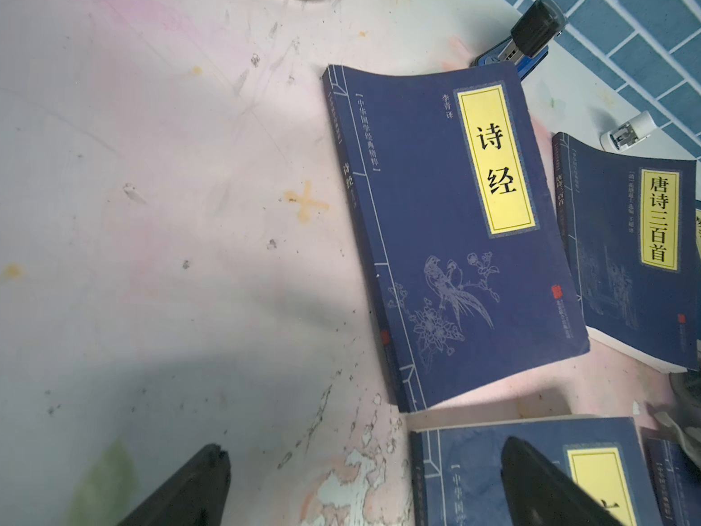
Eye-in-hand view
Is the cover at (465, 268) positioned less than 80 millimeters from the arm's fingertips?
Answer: No.
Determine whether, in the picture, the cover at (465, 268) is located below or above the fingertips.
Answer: Above.
